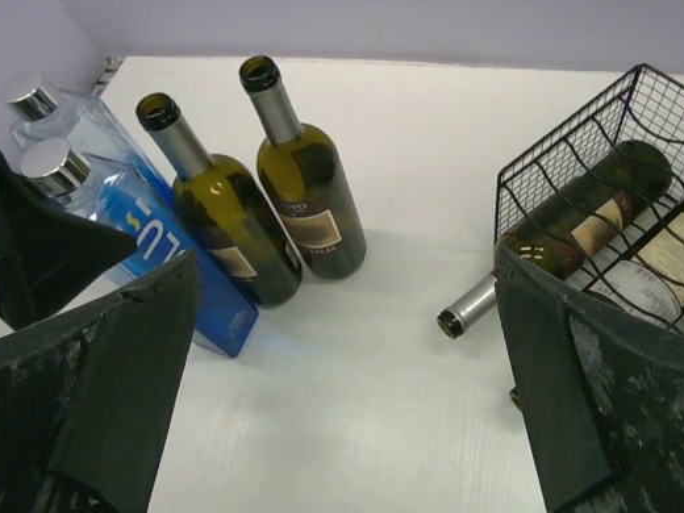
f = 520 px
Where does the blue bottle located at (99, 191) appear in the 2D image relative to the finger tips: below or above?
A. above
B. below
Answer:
A. above
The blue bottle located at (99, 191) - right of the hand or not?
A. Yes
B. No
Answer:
B. No
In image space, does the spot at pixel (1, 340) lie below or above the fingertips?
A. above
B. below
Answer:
B. below
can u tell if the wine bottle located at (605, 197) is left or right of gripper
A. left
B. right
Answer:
B. right
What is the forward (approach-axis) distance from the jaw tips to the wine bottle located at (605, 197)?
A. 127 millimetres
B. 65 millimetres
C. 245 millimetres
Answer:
C. 245 millimetres
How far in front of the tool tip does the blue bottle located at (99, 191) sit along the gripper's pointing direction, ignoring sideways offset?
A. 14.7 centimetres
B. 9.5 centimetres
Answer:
A. 14.7 centimetres
